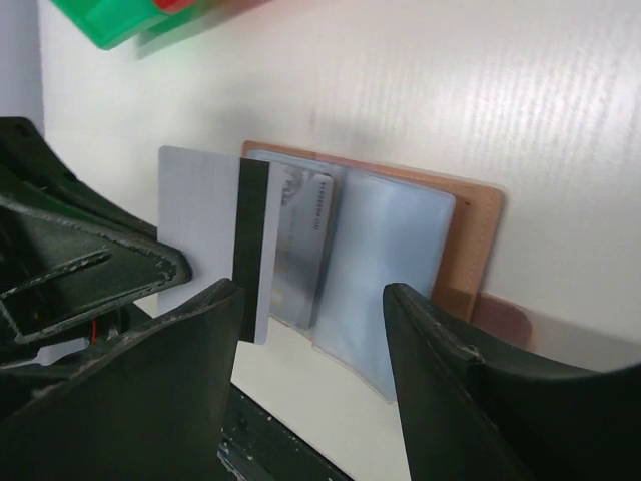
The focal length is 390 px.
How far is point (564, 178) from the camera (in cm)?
13.4
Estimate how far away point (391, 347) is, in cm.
13.6
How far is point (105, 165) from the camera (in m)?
0.417
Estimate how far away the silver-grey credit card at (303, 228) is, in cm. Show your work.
True span ~ 8.7 cm
Endpoints: (291, 325), (311, 171)
Span in the image = sqrt((311 - 291)**2 + (325 - 171)**2) = 155 px
Depth = focal length * true span / span in the image = 390 * 8.7 / 155 = 21.9 cm
